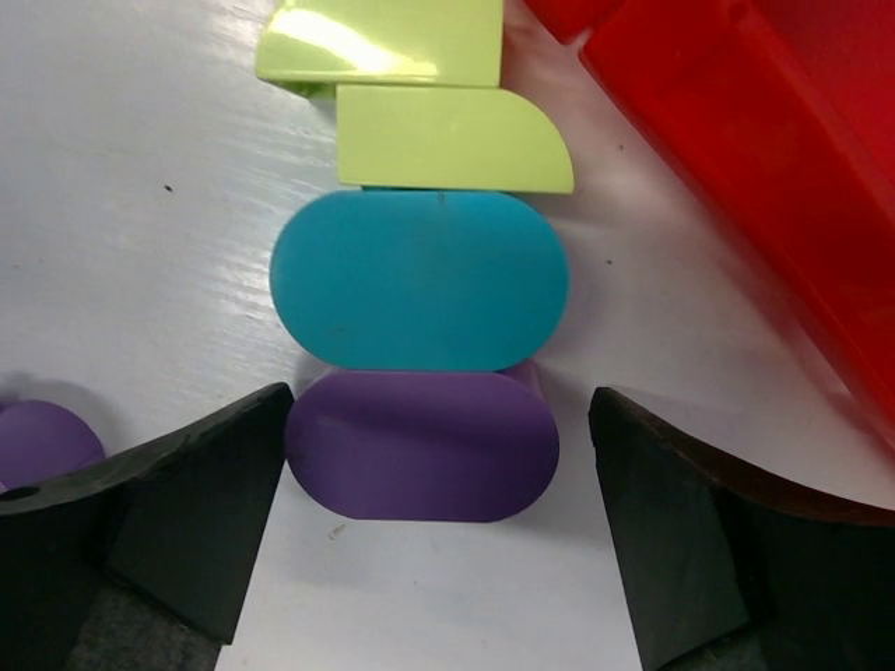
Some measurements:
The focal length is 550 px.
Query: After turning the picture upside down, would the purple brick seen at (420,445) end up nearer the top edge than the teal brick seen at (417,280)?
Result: Yes
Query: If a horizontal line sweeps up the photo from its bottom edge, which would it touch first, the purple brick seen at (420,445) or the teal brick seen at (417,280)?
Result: The purple brick
